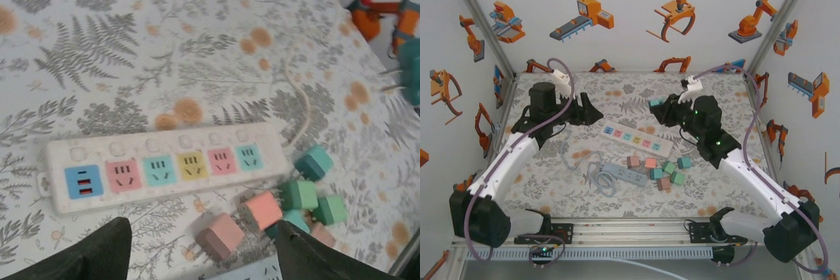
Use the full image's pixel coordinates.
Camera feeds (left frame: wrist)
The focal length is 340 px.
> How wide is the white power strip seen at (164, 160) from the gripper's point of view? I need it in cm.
7.8cm
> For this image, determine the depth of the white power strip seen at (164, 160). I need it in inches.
15.5in
